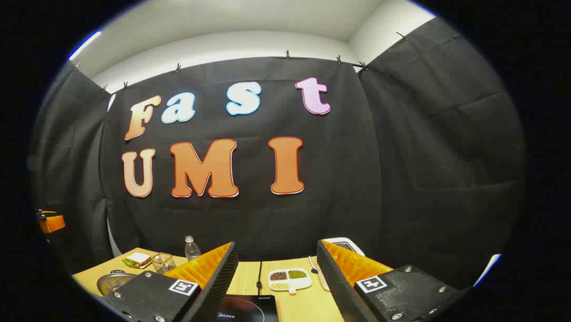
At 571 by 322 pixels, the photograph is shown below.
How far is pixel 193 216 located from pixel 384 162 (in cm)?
108.9

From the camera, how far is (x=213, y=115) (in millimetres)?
821

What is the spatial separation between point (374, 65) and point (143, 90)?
1666mm

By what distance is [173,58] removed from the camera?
0.89 metres

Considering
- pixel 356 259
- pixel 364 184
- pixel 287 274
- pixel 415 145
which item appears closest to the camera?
pixel 356 259

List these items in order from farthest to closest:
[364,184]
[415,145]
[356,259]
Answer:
[364,184], [415,145], [356,259]

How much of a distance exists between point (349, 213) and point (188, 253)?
2.614 ft

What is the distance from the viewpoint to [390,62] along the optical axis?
2.365ft

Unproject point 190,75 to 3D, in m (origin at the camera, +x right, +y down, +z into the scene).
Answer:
(-0.614, -0.657, 0.857)

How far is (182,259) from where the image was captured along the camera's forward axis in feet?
1.95

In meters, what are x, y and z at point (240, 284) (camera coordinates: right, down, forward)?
(-0.157, 0.508, 0.441)

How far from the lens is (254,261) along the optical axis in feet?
2.35

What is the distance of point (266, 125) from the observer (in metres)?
0.84

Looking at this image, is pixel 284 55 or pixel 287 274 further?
pixel 284 55

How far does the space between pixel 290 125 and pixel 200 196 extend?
0.61 m

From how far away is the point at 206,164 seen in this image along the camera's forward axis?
76.7 cm

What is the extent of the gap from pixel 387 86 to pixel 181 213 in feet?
4.76

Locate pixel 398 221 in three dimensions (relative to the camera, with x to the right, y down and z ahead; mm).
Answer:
(610, 351, 692)

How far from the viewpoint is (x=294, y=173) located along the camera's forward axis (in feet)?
2.69

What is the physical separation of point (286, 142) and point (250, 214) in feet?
1.44

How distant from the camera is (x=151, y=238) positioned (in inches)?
25.66

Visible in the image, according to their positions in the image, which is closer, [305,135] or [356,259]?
[356,259]

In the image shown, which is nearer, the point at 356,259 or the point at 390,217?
the point at 356,259
